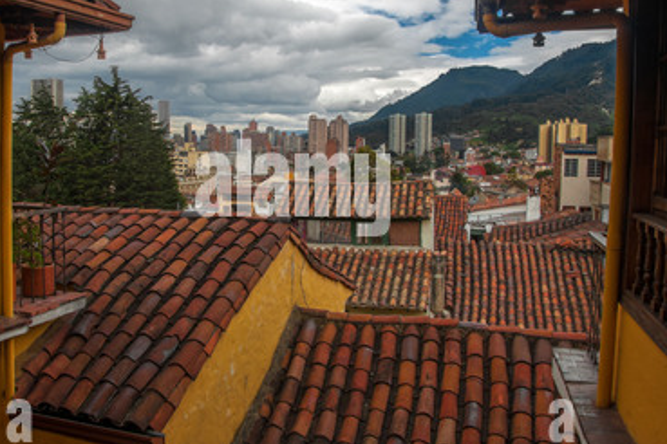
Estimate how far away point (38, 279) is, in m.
4.578
